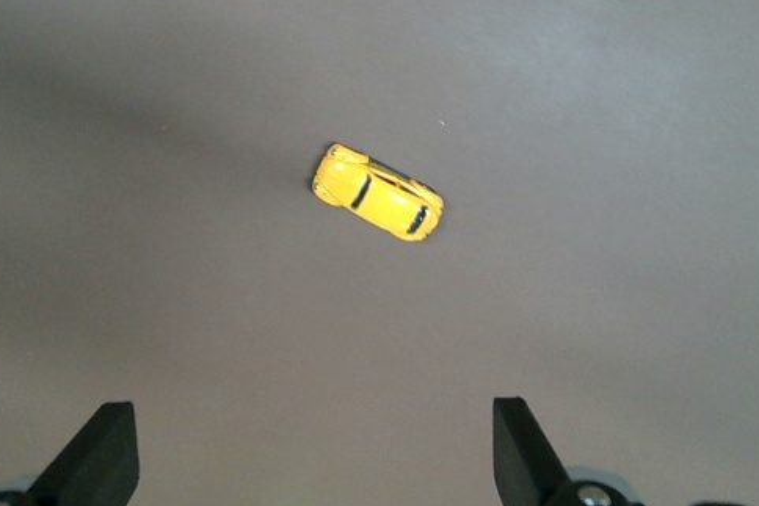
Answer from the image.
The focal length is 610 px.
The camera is 0.480 m above the table.
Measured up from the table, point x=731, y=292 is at 0.000 m.
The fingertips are 0.336 m off the table.
